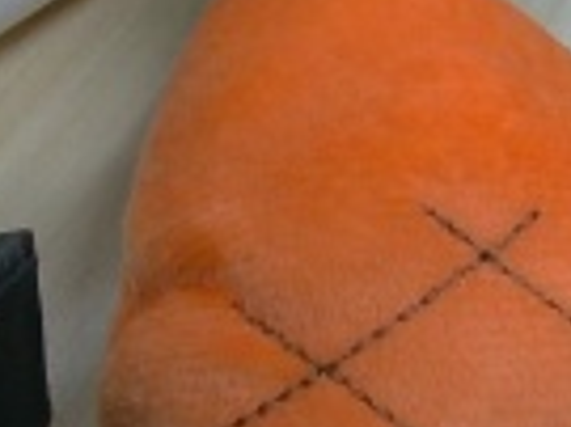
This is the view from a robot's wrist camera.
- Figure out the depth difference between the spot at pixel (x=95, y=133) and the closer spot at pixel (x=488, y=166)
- That's about 6.1 centimetres.
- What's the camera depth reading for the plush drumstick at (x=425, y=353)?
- About 8.8 centimetres.
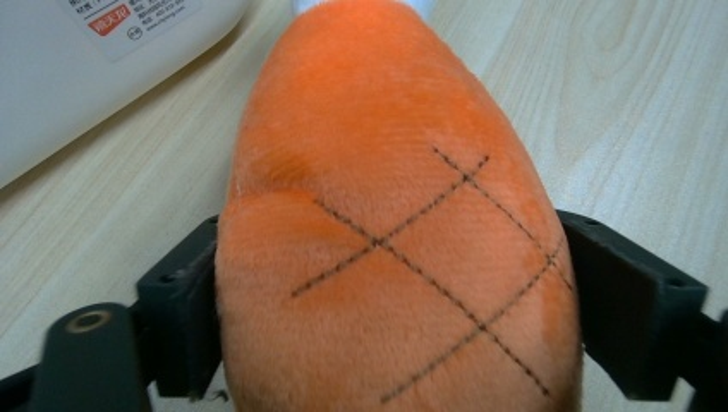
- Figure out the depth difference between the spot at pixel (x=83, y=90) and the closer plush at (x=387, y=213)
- That's about 3.7 centimetres.
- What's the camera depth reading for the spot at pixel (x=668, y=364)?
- About 6.3 centimetres.
